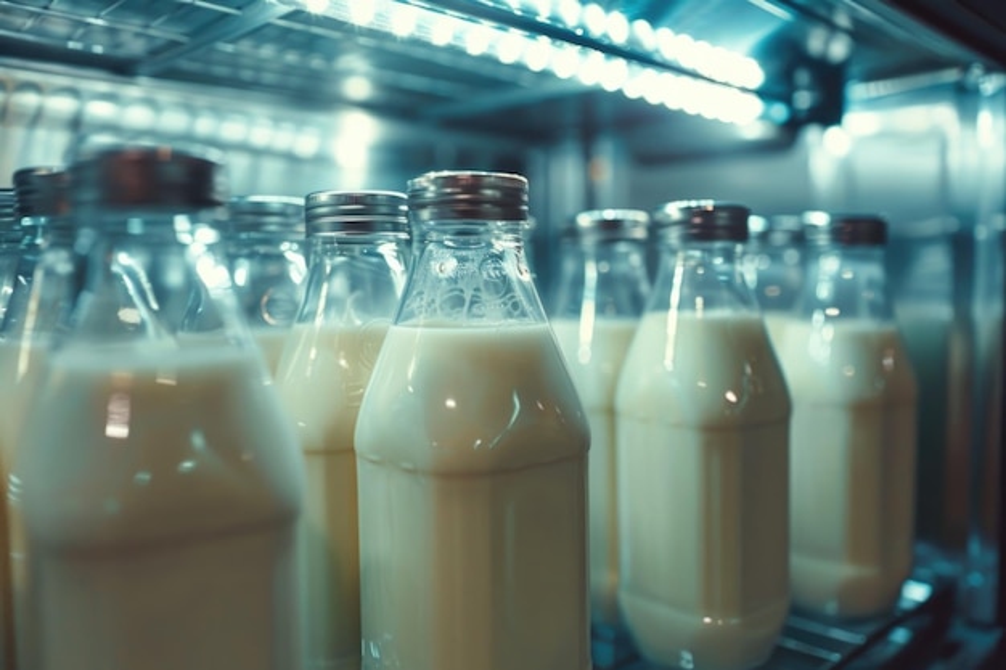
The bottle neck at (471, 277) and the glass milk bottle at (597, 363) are 0.114 m apart.
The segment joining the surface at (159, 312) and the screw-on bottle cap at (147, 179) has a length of 0.054 m.
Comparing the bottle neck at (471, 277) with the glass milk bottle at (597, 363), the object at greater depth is the glass milk bottle.
